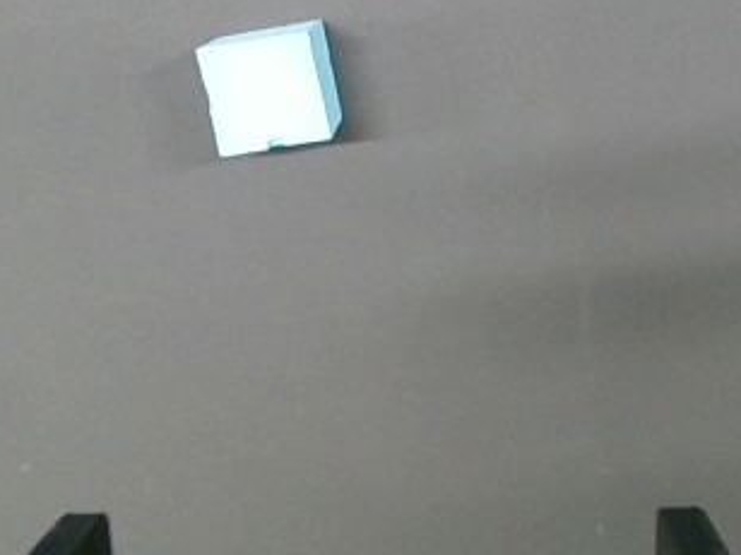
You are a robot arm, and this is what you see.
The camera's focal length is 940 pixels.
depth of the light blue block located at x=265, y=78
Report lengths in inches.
Maybe 19.3 in.

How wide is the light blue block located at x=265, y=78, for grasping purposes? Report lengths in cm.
About 6.5 cm across.

